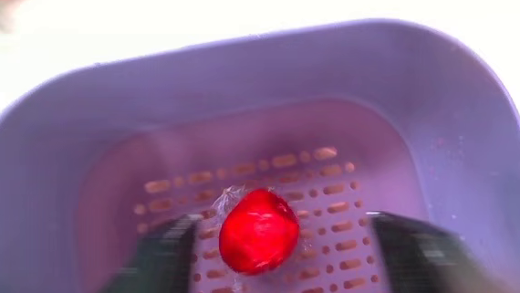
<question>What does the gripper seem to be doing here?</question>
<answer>Picking or placing a red object</answer>
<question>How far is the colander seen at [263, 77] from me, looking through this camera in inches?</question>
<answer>It's about 4.1 inches away.</answer>
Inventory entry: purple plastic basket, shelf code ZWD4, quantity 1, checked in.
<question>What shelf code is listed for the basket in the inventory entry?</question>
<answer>ZWD4</answer>
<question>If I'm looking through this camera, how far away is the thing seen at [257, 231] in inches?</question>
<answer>I'd say 4.7 inches.</answer>
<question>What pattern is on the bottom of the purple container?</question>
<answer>Rows of slots and small round holes</answer>
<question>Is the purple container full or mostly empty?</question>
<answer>It is mostly empty.</answer>
